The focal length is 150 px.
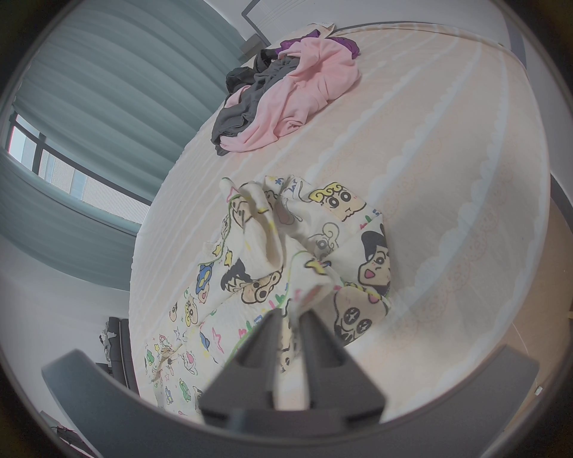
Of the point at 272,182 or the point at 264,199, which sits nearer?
the point at 264,199

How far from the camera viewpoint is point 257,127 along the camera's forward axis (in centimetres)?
24.6

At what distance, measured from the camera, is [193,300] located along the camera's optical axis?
0.581 ft

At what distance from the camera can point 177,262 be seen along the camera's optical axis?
1.002 ft

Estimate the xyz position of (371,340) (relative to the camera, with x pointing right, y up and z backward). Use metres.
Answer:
(0.063, -0.082, -0.089)

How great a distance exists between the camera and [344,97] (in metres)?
0.19

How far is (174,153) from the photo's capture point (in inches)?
44.33

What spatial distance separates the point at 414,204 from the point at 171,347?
0.40 m

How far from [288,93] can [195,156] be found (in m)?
0.56

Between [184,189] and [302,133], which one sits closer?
[302,133]

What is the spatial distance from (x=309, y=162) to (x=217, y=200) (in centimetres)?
18.9

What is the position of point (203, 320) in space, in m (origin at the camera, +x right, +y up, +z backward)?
(-0.101, -0.113, -0.160)

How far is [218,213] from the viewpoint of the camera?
0.26 m

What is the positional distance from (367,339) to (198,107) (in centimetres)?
165.9

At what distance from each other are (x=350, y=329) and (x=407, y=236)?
8.1 cm

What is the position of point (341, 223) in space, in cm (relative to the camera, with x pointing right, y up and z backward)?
(4.6, 0.5, -12.4)

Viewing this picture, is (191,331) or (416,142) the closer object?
(416,142)

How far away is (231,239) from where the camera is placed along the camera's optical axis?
157 mm

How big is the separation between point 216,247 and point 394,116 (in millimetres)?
296

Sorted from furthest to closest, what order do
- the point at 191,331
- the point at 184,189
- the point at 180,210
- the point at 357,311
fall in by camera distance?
1. the point at 184,189
2. the point at 180,210
3. the point at 191,331
4. the point at 357,311

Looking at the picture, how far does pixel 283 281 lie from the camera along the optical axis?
0.362 ft

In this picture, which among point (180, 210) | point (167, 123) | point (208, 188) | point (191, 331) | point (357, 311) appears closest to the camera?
point (357, 311)
